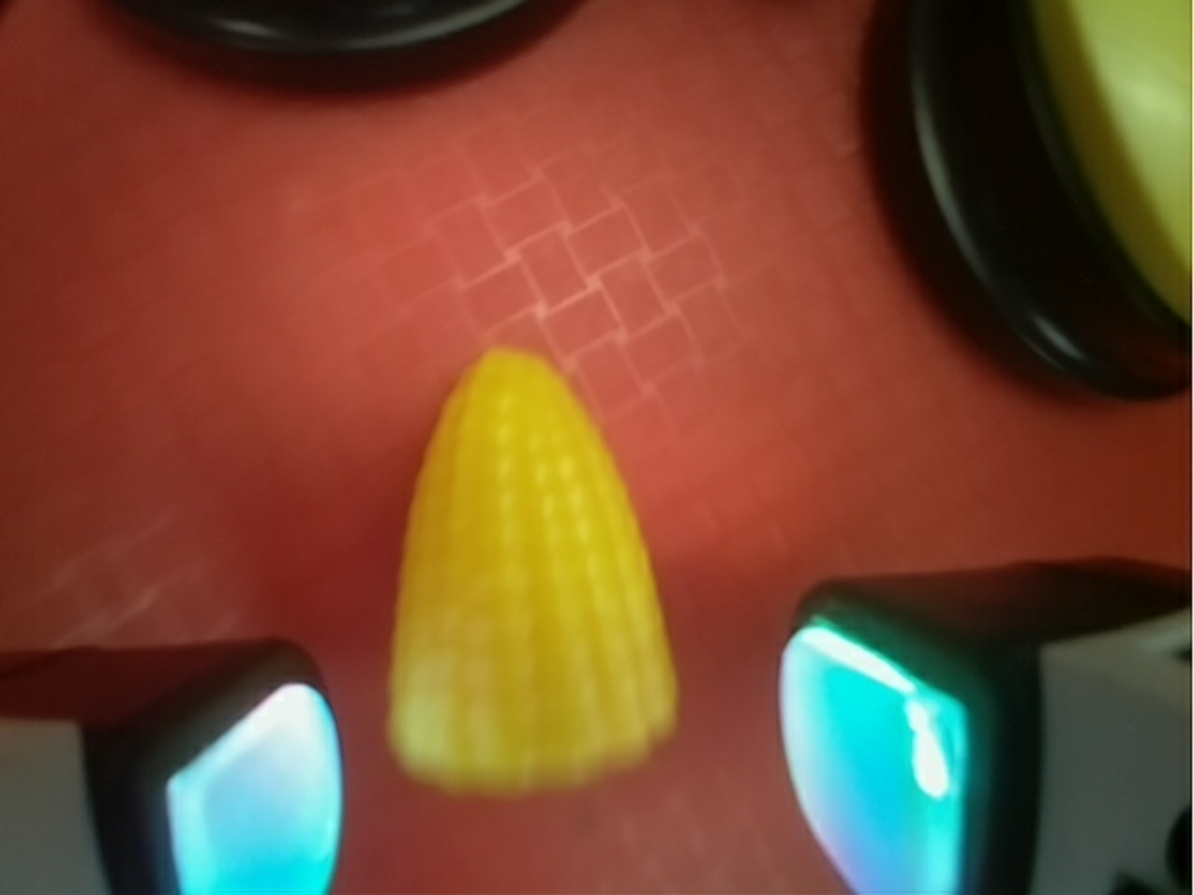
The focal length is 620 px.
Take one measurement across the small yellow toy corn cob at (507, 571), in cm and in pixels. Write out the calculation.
Actual size ≈ 2.6 cm
Opposite edges: (402, 567), (653, 577)
Size in the image = √((653 - 402)² + (577 - 567)²) = 251 px
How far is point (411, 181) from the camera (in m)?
0.079
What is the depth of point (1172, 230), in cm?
6.3
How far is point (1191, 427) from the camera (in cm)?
10.0
